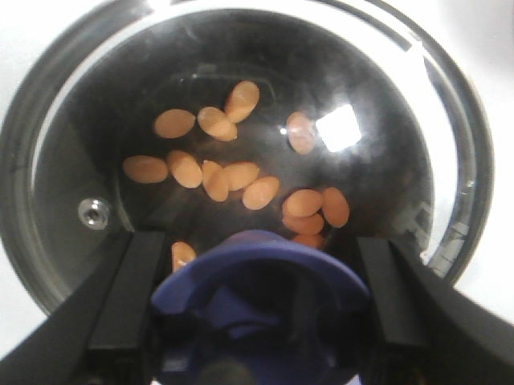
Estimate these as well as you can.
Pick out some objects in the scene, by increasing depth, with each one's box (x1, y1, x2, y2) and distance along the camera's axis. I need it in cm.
orange almond: [154, 109, 196, 139]; 24.0 cm
orange almond: [198, 107, 237, 140]; 24.1 cm
orange almond: [224, 80, 259, 123]; 24.2 cm
orange almond: [122, 155, 168, 184]; 24.3 cm
orange almond: [166, 150, 202, 188]; 24.4 cm
orange almond: [202, 160, 229, 202]; 24.6 cm
orange almond: [224, 161, 259, 191]; 24.7 cm
orange almond: [243, 176, 280, 210]; 25.1 cm
orange almond: [286, 111, 316, 155]; 25.2 cm
orange almond: [283, 189, 323, 217]; 25.4 cm
orange almond: [171, 241, 196, 272]; 25.5 cm
orange almond: [322, 187, 350, 228]; 25.5 cm
orange almond: [283, 213, 324, 235]; 25.8 cm
orange almond: [292, 233, 324, 249]; 26.0 cm

